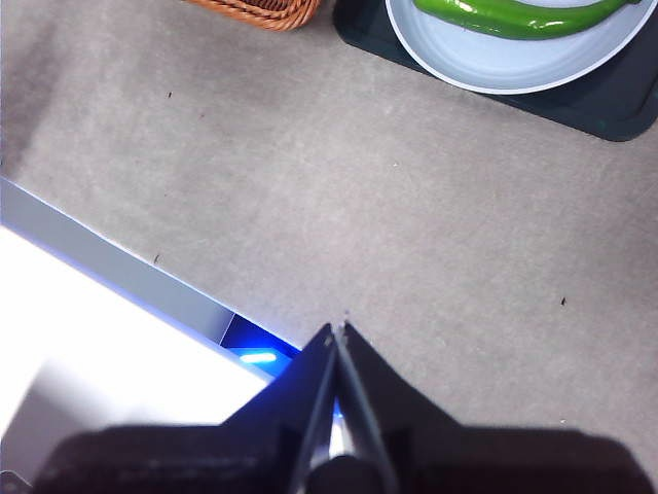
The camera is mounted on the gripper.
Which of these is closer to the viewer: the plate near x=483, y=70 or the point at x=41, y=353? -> plate near x=483, y=70
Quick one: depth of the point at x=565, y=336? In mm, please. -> 335
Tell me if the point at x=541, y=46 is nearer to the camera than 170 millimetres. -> No.
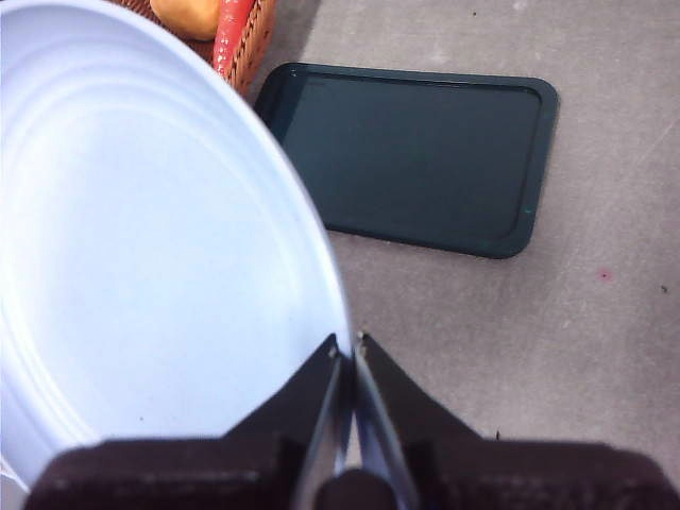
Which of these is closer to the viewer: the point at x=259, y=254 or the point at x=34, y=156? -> point at x=259, y=254
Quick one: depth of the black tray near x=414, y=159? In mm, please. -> 398
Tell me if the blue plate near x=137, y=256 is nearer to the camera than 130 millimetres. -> No.
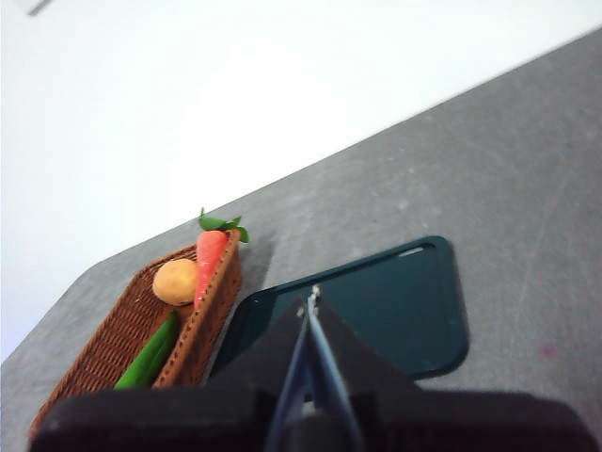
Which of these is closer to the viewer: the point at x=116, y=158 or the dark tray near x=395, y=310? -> dark tray near x=395, y=310
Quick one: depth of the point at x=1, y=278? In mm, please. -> 1002
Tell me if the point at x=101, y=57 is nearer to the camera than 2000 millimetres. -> Yes.
